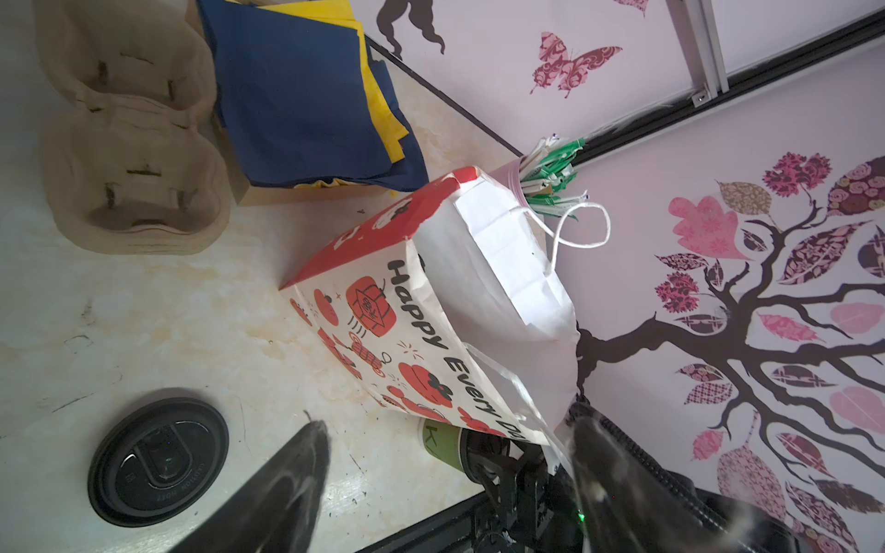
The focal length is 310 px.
The up/down offset of the loose lid near 158,462 from the tool axis, in the gripper's own frame, is 16cm down.
To line up with the loose lid near 158,462, the gripper must shift left.
